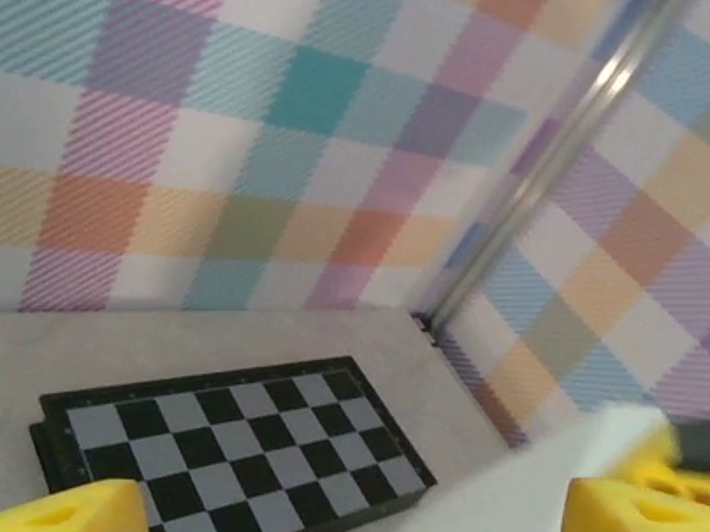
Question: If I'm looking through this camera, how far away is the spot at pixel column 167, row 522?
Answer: The range from the camera to the spot at pixel column 167, row 522 is 0.543m.

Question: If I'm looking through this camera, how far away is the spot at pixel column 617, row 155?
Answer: The range from the camera to the spot at pixel column 617, row 155 is 0.880m.

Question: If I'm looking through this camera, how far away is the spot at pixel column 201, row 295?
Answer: The range from the camera to the spot at pixel column 201, row 295 is 0.804m.

